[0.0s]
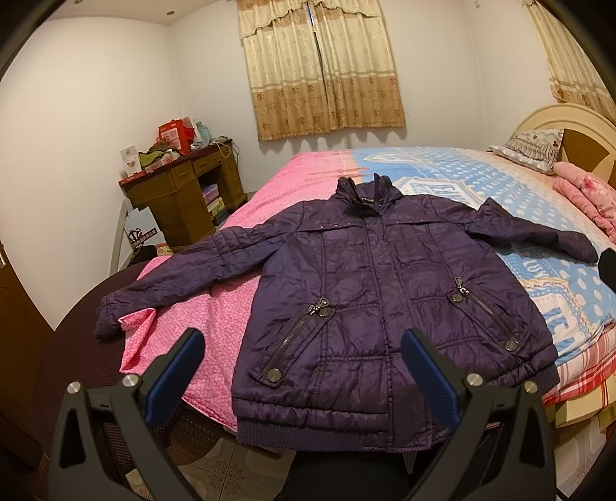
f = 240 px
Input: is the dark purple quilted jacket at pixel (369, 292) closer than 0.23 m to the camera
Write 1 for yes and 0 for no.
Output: 0
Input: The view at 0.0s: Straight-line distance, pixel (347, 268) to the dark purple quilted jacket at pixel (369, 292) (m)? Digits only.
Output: 0.06
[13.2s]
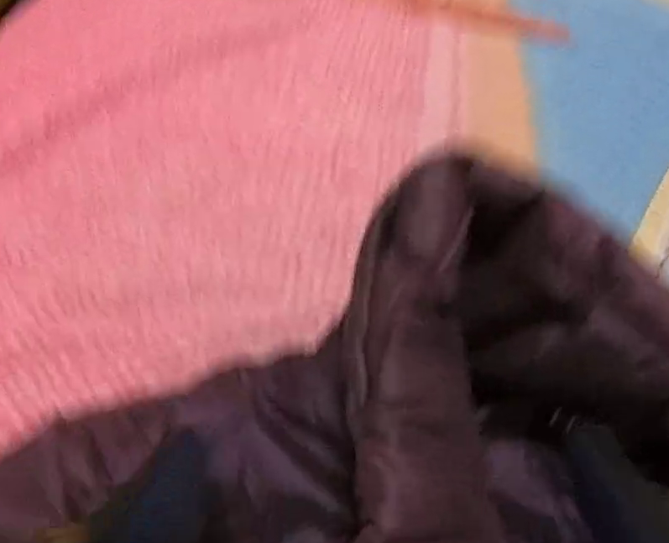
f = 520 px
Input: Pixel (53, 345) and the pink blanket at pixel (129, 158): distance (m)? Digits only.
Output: 0.09
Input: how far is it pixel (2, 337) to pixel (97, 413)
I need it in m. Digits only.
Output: 0.06
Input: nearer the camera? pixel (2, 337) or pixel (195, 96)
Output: pixel (2, 337)
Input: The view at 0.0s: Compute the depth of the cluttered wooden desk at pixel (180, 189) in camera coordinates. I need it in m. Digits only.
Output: 1.45
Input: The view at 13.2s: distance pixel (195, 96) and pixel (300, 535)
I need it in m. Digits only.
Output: 0.20
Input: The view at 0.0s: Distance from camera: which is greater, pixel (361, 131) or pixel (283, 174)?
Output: pixel (361, 131)
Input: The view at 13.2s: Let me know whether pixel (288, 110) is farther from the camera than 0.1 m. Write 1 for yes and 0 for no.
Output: 1
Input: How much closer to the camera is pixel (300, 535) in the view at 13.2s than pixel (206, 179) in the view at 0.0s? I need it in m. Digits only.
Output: 1.85
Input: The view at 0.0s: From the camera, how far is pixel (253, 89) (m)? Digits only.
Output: 1.77
